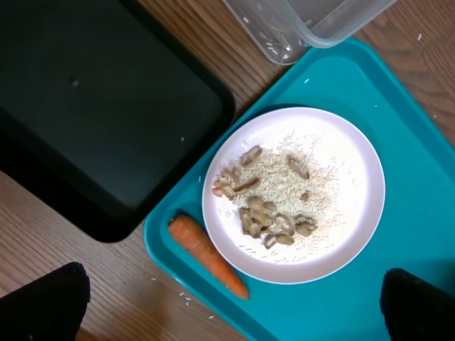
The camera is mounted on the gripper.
The plate at [307, 129] is placed, relative to the teal tray at [446, 237], to the left in this shot.
In image terms, the vertical direction the plate at [307, 129] must move to reach the teal tray at [446, 237] is down.
